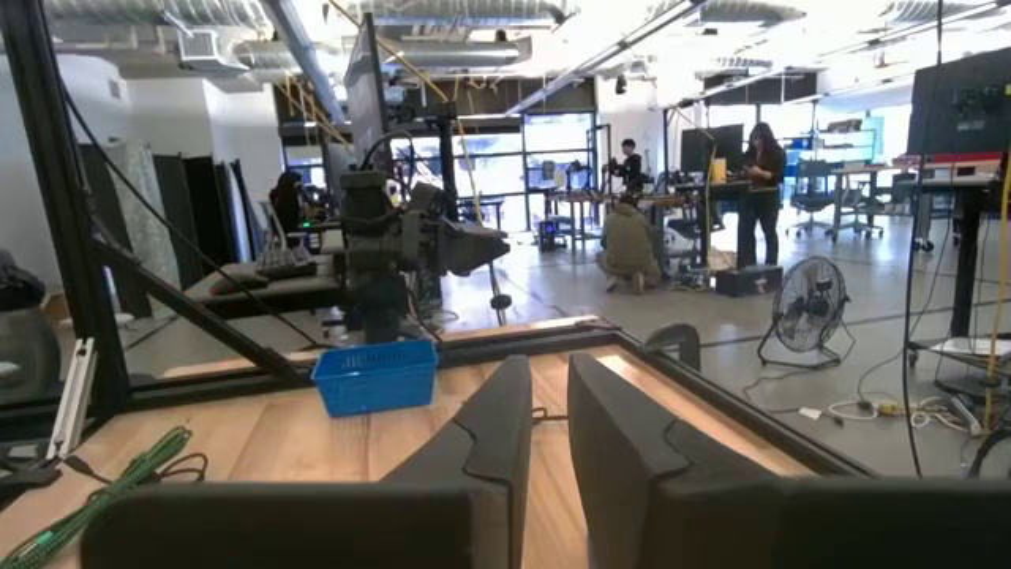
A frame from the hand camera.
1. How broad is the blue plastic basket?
Around 13.8 centimeters.
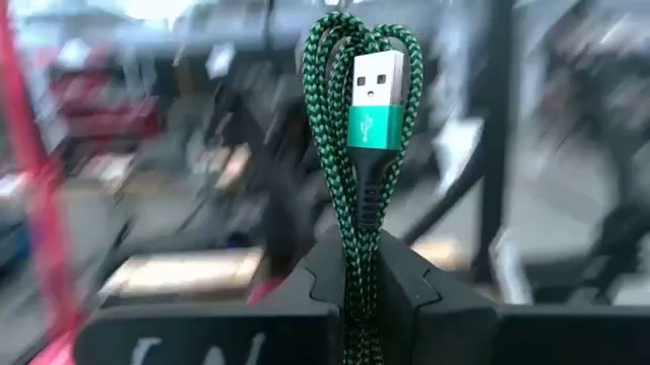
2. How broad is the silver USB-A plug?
Around 1.3 centimeters.
